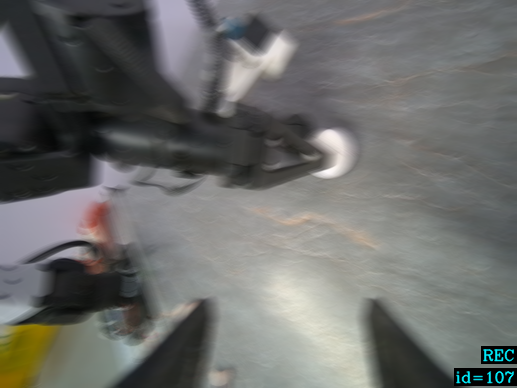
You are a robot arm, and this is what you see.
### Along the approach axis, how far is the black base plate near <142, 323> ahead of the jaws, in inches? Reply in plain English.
Moving straight along its axis, the tool tip reaches the level of the black base plate near <142, 323> after 7.2 in.

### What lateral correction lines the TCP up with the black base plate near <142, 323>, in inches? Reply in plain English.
The lateral shift required before the jaws line up with the black base plate near <142, 323> is 10.0 in left.

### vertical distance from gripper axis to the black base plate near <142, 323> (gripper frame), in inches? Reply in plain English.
In the tool frame, the up-or-down offset from the tool line to the black base plate near <142, 323> is 11.3 in down.

